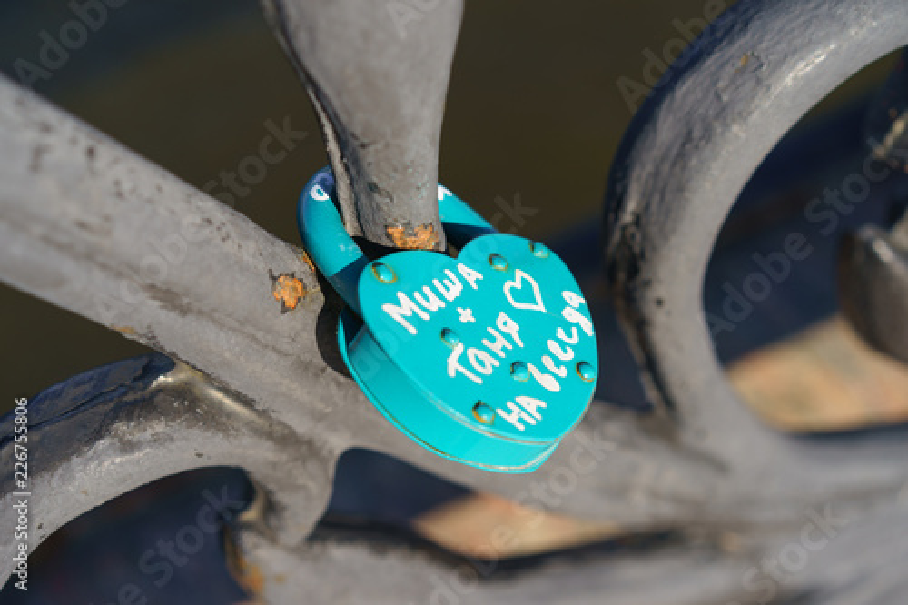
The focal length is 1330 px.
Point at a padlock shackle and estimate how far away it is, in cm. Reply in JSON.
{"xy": [345, 247], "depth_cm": 32.3}
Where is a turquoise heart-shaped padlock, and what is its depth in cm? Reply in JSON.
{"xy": [462, 337], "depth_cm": 32.1}
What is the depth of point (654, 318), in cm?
39.3
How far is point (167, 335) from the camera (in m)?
0.31
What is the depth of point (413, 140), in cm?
30.0
